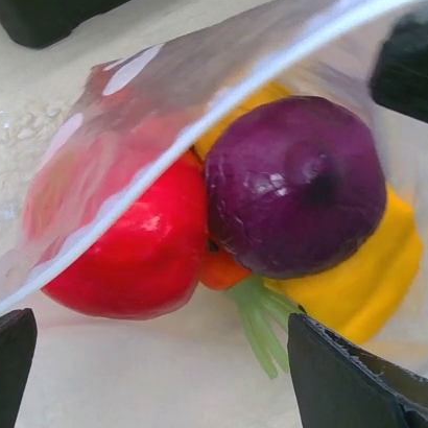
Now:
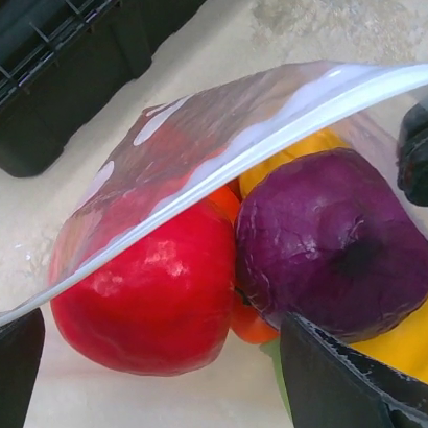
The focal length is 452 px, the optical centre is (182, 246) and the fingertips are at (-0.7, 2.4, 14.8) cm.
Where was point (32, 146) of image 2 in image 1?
[42, 17]
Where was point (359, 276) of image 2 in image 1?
[324, 206]
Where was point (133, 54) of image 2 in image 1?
out of view
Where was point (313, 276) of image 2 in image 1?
[283, 211]
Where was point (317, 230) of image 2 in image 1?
[284, 168]
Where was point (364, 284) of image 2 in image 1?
[328, 214]
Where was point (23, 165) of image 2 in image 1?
[27, 33]
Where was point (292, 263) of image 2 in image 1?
[263, 202]
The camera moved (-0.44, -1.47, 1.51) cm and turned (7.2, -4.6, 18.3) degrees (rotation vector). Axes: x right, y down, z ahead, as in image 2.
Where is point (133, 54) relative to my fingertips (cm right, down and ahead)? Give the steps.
Match in image 1: out of view, so can't triangulate
Depth ~ 34.9 cm
Right of the camera = (x - centre x) * depth / focal length = (133 - 182) * 34.9 / 452 = -3.8 cm
Down from the camera = (y - centre y) * depth / focal length = (54 - 246) * 34.9 / 452 = -14.8 cm
From the fingertips = (right, down, depth) - fingertips = (-3.8, -14.8, 34.9) - (-0.7, 2.4, 14.8) = (-3.1, -17.2, 20.1) cm
Would closing now pinch that exact spot? no
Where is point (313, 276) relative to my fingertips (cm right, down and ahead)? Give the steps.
Match in image 1: (283, 211)
Lens distortion: small
Corrected for the turn = (283, 211) rotated by (-7.2, 4.6, -18.3) degrees = (313, 231)
Shift in y = 231 - 276 = -45 px
Pixels from centre = 231 - 246 = -15 px
Depth = (focal length * move down - pixels from centre * move ahead) / shift = (452 * (-1.47) - (-15) * 1.51) / (-45) = (-664.44 - (-22.65)) / (-45) = -641.79 / (-45) = 14.3 cm
Right of the camera = (x - centre x) * depth / focal length = (313 - 182) * 14.3 / 452 = 4.1 cm
Down from the camera = (y - centre y) * depth / focal length = (276 - 246) * 14.3 / 452 = 0.9 cm
From the fingertips = (right, down, depth) - fingertips = (4.1, 0.9, 14.3) - (-0.7, 2.4, 14.8) = (4.8, -1.5, -0.5) cm
Would closing now pinch that exact spot? maybe
